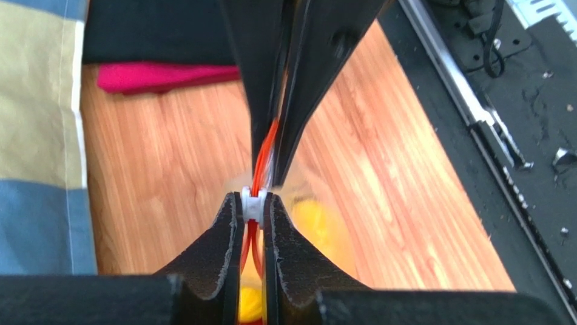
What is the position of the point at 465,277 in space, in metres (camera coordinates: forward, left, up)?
(0.366, -0.158, -0.103)

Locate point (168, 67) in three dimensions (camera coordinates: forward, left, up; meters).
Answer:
(0.426, 0.134, 0.106)

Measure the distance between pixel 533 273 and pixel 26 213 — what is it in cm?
43.7

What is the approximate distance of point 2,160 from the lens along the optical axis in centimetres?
30.7

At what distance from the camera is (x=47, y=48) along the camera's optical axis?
0.386 metres

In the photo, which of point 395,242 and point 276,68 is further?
point 395,242

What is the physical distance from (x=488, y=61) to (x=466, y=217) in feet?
0.505

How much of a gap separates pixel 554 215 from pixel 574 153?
0.198 feet

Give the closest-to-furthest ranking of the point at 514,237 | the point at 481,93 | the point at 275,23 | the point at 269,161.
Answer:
the point at 275,23 < the point at 269,161 < the point at 514,237 < the point at 481,93

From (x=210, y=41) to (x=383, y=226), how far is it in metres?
0.258

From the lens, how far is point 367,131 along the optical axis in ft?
1.338

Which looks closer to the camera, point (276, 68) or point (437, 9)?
point (276, 68)

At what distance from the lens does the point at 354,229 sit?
38.6 cm

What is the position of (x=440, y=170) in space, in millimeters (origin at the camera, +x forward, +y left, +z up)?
(391, -145, -7)

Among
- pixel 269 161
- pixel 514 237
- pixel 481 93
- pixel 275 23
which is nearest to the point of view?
pixel 275 23

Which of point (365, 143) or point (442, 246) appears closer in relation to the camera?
point (442, 246)

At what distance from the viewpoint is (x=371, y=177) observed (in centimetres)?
39.6

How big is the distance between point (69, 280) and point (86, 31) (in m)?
0.475

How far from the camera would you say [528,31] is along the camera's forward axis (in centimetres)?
40.7

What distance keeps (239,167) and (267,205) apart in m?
0.287

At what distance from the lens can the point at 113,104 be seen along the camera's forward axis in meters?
0.450

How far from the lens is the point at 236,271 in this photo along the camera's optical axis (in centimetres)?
8.1

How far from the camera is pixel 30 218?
1.005ft
